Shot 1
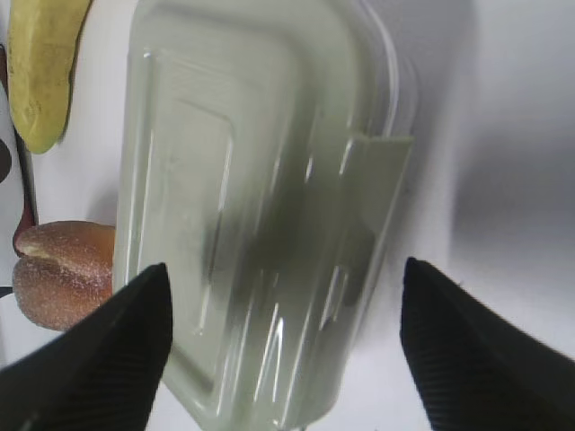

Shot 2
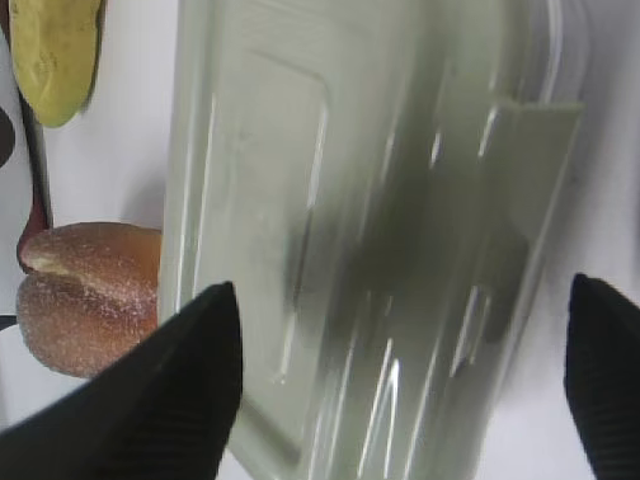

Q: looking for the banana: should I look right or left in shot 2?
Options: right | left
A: left
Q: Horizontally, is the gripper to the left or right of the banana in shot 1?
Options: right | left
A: right
